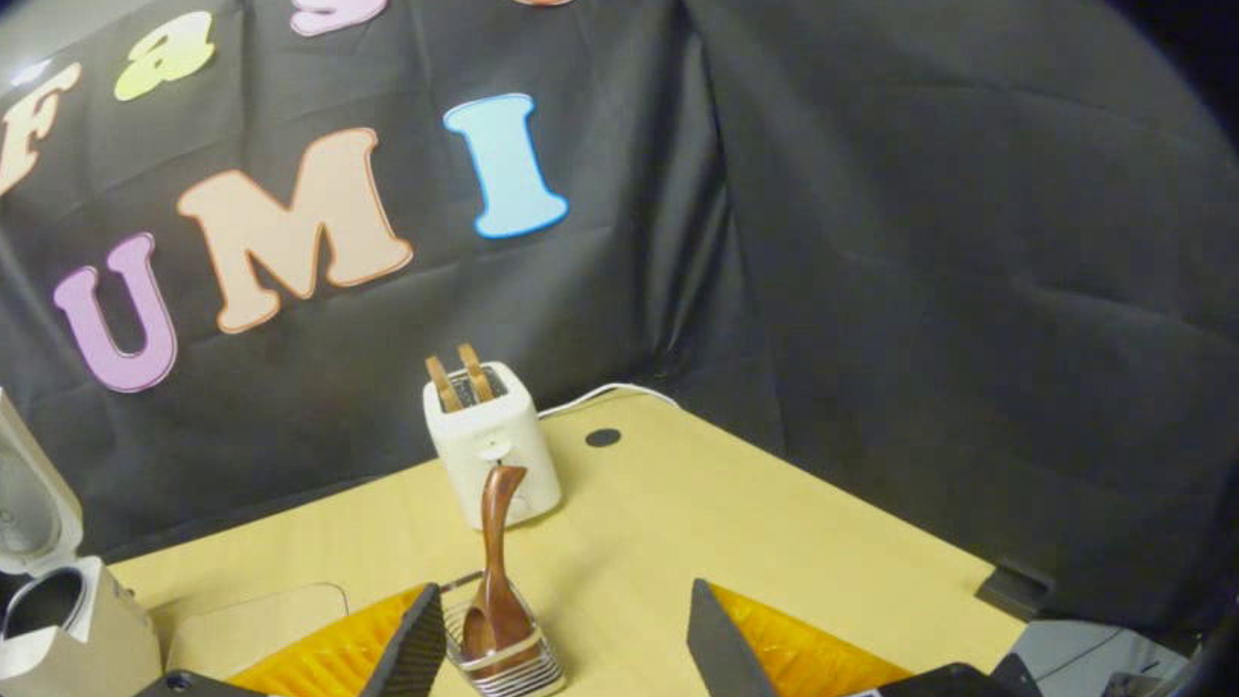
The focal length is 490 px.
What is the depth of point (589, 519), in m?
0.573
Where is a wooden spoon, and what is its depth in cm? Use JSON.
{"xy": [496, 553], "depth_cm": 35.5}
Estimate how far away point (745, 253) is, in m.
0.923
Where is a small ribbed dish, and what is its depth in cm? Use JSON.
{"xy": [513, 674], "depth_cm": 31.5}
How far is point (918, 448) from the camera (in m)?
0.713
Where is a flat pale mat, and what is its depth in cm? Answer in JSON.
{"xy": [257, 621], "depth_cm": 45.5}
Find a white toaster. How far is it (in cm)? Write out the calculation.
Position in the image: (490, 439)
Opposite edges: (438, 454), (537, 419)
Apparent size = √((537 − 438)² + (454 − 419)²) = 105 px
Real size ≈ 12.0 cm
Depth = focal length × real size / apparent size = 490 × 12.0 / 105 = 56.0 cm
